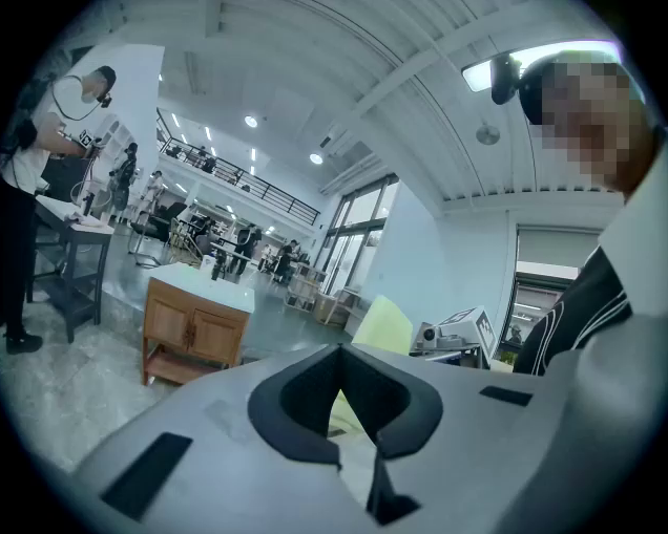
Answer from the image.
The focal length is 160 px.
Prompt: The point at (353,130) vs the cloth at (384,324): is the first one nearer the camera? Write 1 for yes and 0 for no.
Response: 0

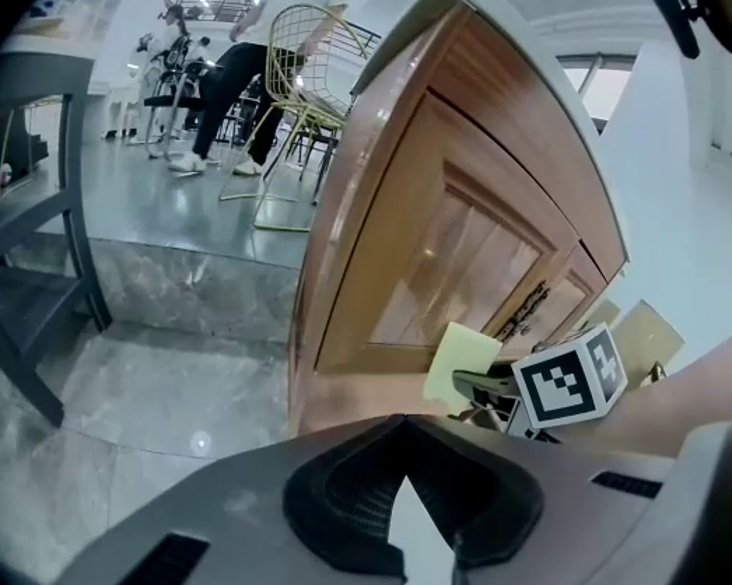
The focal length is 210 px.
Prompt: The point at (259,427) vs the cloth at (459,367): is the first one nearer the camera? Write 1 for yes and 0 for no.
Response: 0

